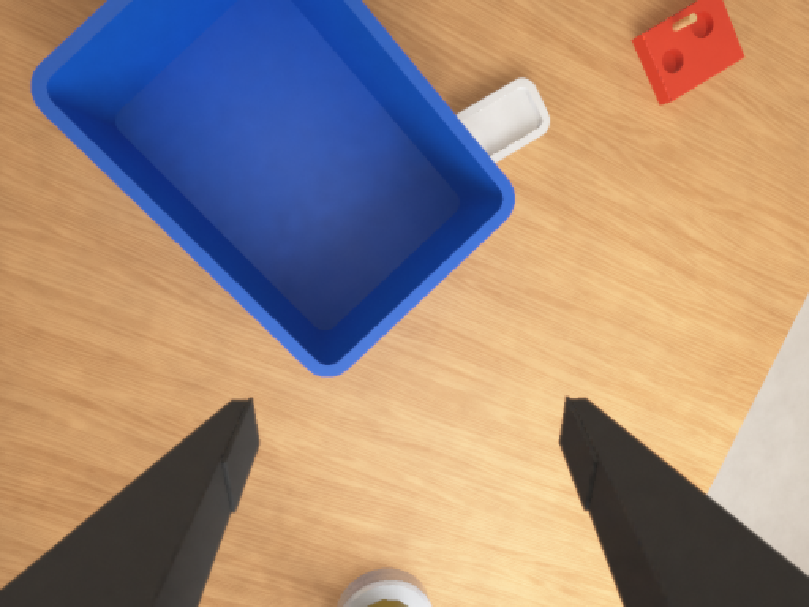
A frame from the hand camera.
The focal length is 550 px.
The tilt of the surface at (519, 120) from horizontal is 0°.
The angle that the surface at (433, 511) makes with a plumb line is 90°.
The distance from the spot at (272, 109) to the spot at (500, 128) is 18 cm.
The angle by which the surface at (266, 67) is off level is 0°.
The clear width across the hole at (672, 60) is 2 cm.
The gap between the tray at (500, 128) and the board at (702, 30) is 10 cm.
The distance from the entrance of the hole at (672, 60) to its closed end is 1 cm.
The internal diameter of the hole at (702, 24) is 2 cm.
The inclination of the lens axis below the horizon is 77°.
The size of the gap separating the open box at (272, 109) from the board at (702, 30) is 19 cm.
